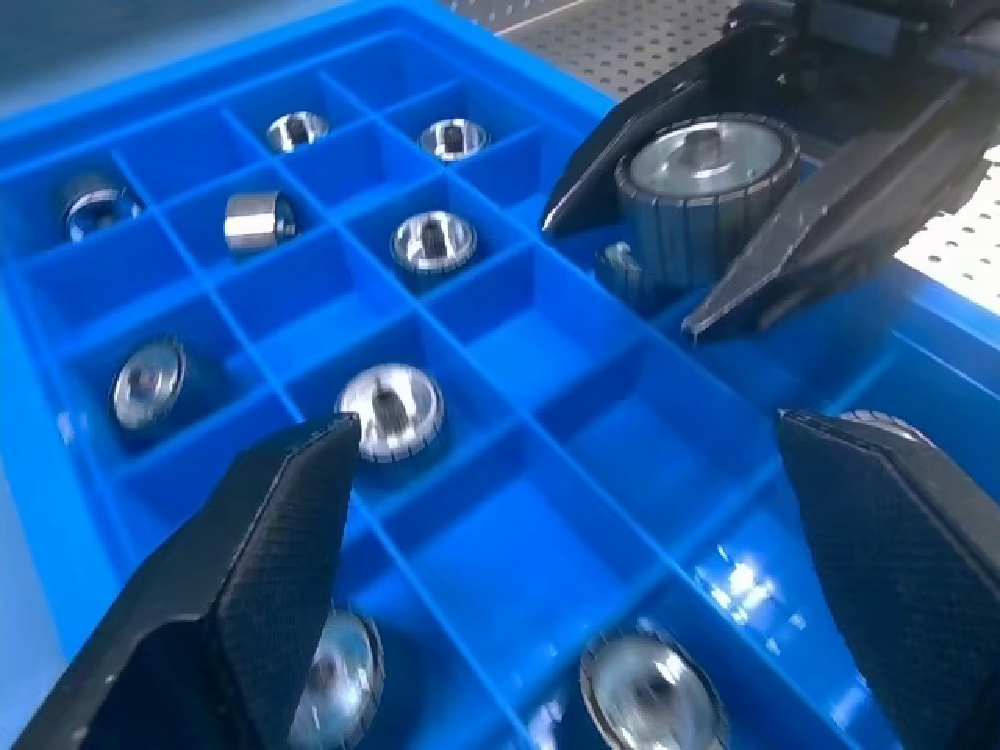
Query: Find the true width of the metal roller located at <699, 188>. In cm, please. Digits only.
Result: 4.0
